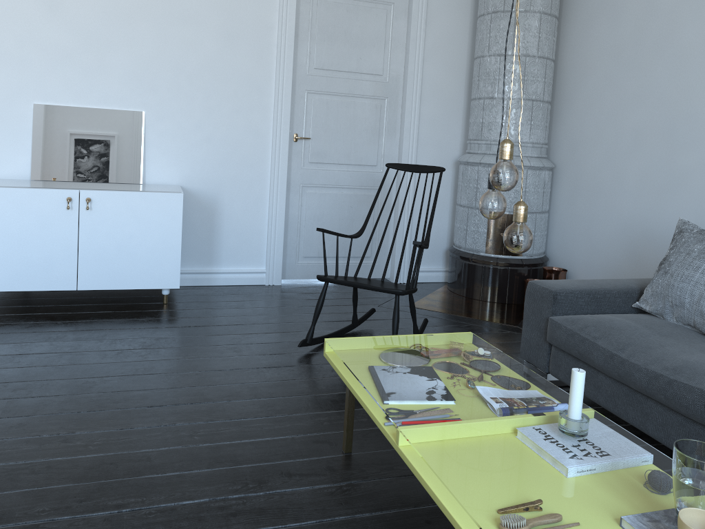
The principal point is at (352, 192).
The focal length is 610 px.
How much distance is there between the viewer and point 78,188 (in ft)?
19.1

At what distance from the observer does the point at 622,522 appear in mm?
9373

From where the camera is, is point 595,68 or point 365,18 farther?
point 365,18

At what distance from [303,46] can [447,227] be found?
188cm

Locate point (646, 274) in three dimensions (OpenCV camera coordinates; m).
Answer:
(1.84, 0.52, 3.80)

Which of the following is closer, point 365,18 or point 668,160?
point 668,160

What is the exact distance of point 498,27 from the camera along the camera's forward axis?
14.6 feet

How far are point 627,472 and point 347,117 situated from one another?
27.6 feet

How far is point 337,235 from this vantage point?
341 cm

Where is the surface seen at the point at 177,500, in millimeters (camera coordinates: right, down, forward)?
(-528, 932, 1835)

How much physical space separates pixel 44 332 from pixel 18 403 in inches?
35.8

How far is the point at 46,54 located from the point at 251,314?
2.18m

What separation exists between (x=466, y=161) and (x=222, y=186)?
72.5 inches

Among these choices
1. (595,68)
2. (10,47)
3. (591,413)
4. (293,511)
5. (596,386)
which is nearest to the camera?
(293,511)

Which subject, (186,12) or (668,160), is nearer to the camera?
(668,160)

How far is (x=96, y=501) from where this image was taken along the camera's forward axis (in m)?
1.80

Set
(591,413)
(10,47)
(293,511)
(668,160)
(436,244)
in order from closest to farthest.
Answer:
(293,511), (668,160), (10,47), (436,244), (591,413)

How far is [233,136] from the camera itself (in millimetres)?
4433

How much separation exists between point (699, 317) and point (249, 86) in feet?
10.4

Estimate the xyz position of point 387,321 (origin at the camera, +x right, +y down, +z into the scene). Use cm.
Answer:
(22, 82, 385)

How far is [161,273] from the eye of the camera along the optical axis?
382 cm

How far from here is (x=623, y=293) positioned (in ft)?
9.77

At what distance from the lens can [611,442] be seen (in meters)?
9.92
